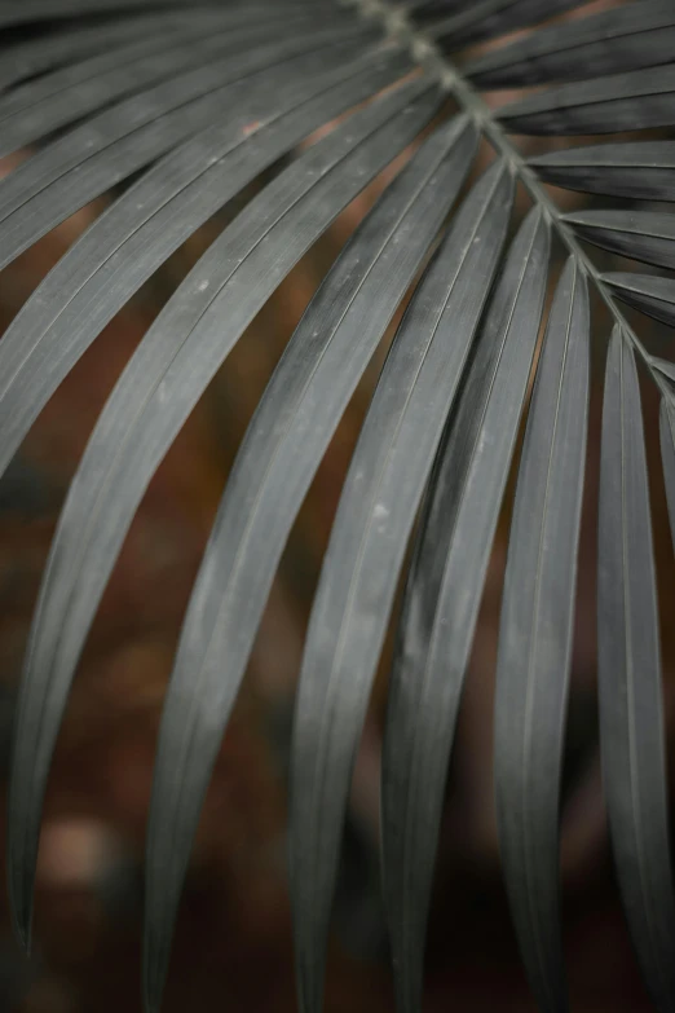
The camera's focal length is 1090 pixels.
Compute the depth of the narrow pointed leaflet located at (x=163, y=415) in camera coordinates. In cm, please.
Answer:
About 32.2 centimetres from the camera.
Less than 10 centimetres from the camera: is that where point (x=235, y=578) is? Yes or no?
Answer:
no
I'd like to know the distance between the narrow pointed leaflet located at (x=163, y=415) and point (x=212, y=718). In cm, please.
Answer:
Roughly 9.0 centimetres.
